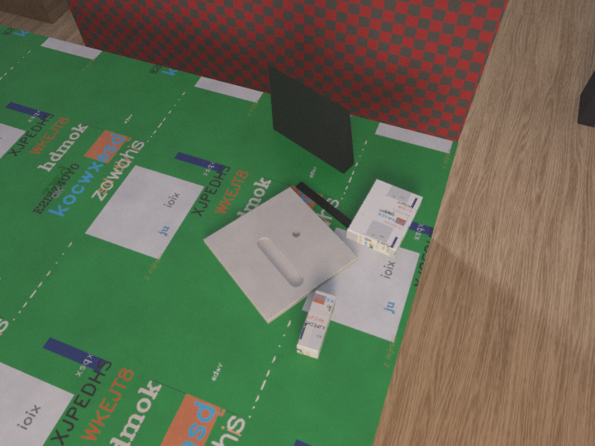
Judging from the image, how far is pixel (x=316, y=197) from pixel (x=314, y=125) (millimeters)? 96 mm
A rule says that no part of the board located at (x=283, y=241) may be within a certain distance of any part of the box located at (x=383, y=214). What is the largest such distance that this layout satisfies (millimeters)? 10 mm
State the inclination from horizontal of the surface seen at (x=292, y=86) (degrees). 90 deg
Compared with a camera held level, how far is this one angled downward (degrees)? 56 deg
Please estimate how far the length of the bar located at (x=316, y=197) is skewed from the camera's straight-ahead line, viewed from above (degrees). 43 deg
